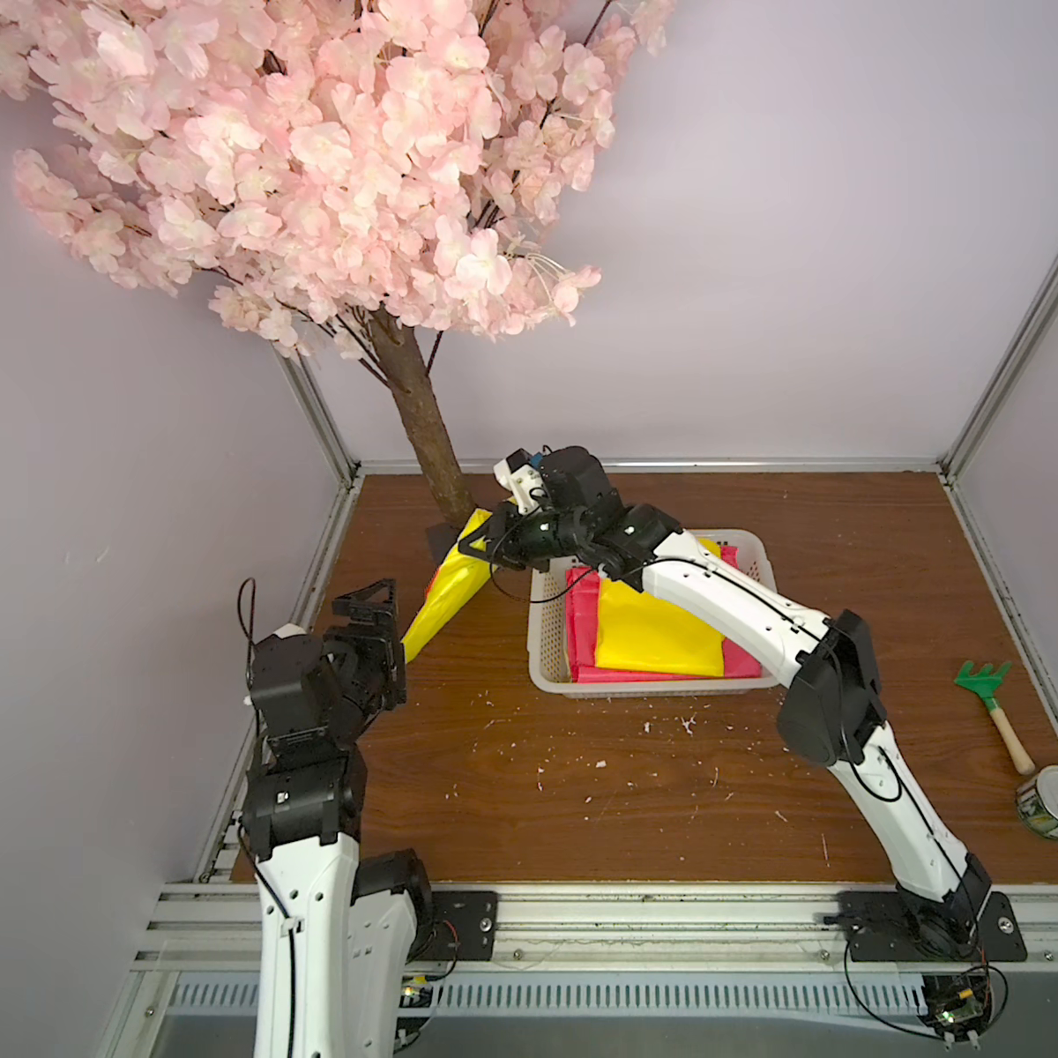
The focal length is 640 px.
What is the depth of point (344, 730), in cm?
58.6
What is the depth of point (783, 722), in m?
0.60
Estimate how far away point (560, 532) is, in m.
0.73
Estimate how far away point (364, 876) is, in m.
0.67
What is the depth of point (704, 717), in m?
0.92
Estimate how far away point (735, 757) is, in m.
0.88
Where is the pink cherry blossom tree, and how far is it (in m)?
(407, 191), 0.513 m
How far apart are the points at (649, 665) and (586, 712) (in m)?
0.14
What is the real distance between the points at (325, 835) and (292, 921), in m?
0.06
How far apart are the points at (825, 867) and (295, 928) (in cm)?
61.3
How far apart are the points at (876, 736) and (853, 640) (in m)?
0.11
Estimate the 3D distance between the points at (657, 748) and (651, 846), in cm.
12.5
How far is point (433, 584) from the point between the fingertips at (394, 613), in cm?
6.7
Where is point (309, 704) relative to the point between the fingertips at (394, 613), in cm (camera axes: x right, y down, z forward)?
0.2, 4.6, -21.4
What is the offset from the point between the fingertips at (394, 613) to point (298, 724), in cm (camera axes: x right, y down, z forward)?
-0.5, 6.1, -21.8
